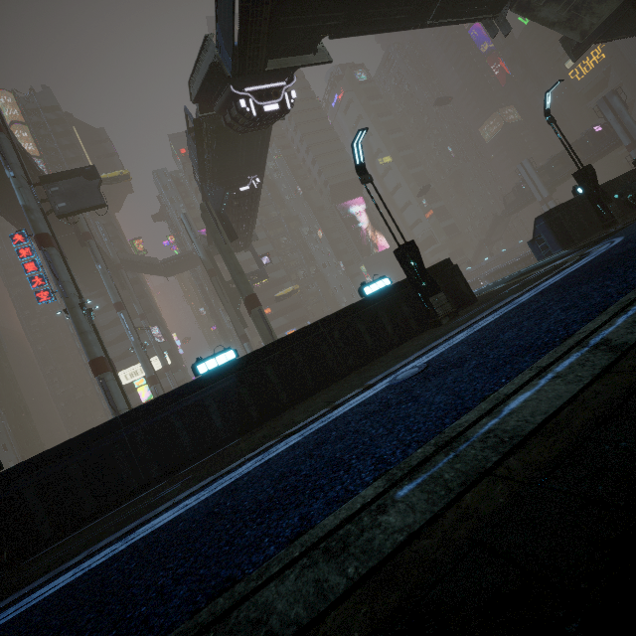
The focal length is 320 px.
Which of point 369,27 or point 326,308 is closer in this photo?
point 369,27

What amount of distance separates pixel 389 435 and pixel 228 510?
6.50 ft

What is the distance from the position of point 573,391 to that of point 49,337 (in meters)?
100.0

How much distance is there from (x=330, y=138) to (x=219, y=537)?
3337 inches

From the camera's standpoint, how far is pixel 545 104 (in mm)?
14812

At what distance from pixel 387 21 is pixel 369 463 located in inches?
824

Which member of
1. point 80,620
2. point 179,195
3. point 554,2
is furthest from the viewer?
point 179,195

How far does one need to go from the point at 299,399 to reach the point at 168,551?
6.11m

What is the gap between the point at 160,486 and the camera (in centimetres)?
753

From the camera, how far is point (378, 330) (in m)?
10.5

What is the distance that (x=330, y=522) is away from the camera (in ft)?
7.31

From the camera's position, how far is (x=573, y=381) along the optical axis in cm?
247

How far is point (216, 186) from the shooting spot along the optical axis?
25.3 m

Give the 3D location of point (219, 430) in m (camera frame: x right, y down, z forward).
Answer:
(-2.65, 3.02, 8.52)

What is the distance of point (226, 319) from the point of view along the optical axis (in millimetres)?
60875

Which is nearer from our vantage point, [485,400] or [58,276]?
[485,400]

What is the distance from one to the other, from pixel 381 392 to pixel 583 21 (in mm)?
29449

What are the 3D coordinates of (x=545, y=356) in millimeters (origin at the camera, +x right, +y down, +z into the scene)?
(2298, 387, 3219)

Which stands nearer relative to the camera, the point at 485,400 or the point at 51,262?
the point at 485,400

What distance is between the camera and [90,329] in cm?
2038

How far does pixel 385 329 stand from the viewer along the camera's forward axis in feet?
34.8

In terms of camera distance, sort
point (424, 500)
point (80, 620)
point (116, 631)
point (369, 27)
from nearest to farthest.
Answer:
point (424, 500)
point (116, 631)
point (80, 620)
point (369, 27)

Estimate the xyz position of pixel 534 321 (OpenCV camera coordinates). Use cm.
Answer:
(327, 5, 481)
